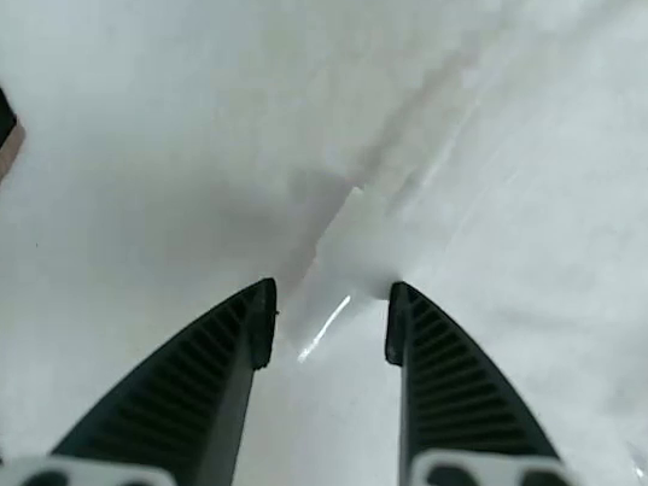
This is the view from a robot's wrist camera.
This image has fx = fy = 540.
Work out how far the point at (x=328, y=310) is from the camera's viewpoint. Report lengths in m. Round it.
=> Around 0.15 metres.
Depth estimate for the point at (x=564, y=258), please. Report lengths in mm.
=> Roughly 150 millimetres from the viewpoint.
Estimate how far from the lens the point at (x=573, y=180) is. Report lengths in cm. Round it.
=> The camera is 15 centimetres from the point at (x=573, y=180).
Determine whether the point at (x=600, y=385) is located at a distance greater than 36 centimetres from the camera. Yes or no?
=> No
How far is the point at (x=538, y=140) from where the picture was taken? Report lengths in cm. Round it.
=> 14 centimetres from the camera.
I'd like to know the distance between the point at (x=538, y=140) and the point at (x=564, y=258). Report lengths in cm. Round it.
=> approx 3 centimetres
